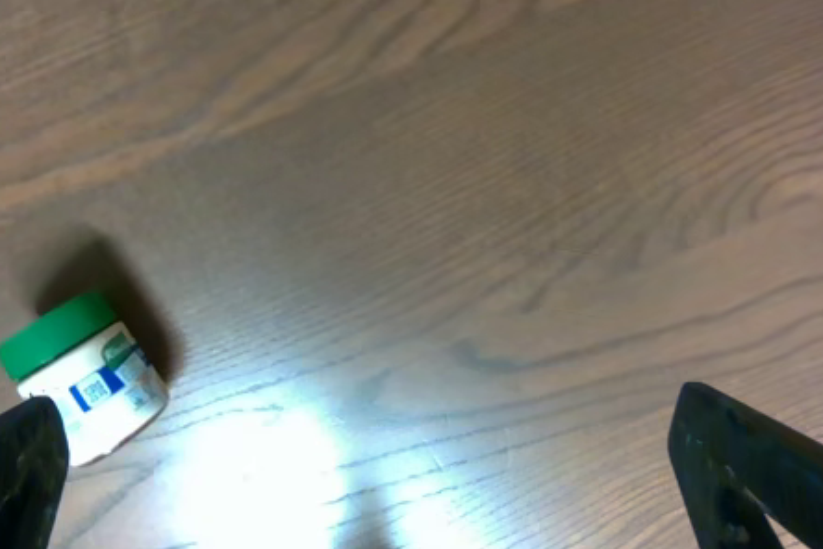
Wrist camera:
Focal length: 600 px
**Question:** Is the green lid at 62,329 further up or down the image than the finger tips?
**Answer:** up

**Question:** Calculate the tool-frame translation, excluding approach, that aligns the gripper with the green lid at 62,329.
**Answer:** 164 millimetres left and 119 millimetres down

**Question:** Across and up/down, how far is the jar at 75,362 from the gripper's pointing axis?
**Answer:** 152 millimetres left and 130 millimetres down

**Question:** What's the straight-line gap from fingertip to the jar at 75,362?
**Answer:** 275 millimetres

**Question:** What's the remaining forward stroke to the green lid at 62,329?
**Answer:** 204 millimetres

